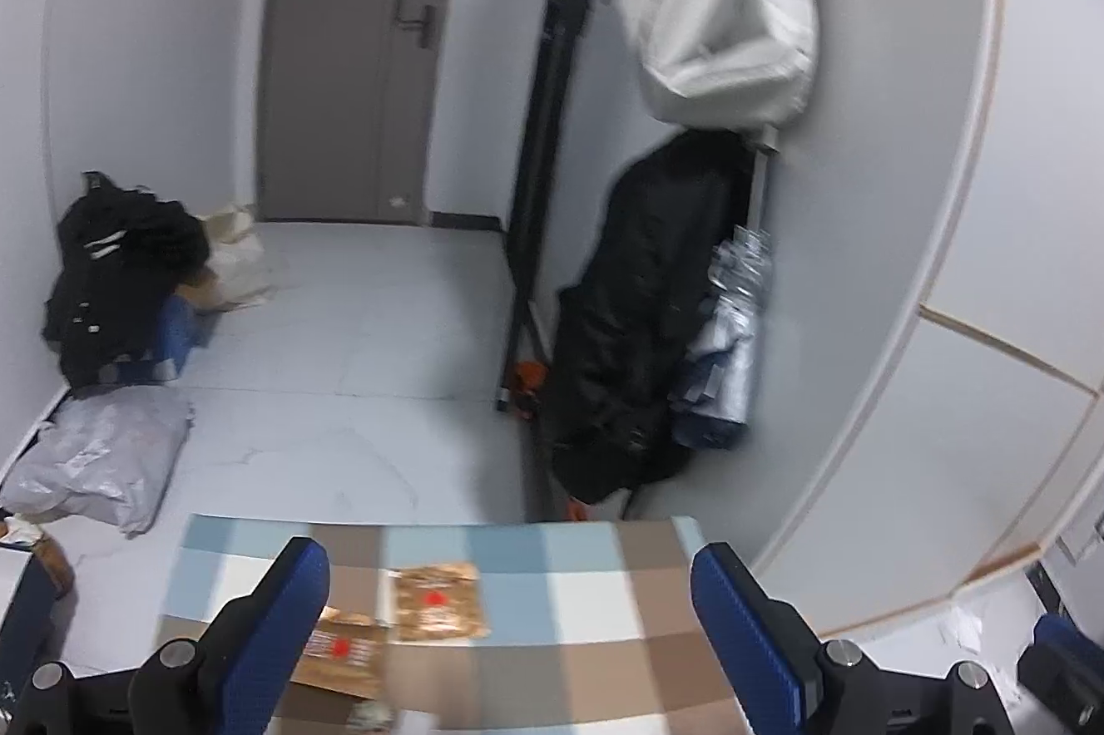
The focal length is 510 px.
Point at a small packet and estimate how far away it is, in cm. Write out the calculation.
Position in the image: (435, 596)
Endpoints: (395, 605), (480, 599)
Size in pixels = √((480 − 395)² + (605 − 599)²) = 85 px
True size ≈ 6.0 cm
Distance from the camera = focal length × true size ÷ size in pixels = 510 × 6.0 ÷ 85 = 36.0 cm
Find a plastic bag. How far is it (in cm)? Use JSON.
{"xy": [102, 461], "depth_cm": 72.9}
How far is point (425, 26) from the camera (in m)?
1.729
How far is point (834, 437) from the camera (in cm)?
36.8
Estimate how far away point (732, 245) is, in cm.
44.6
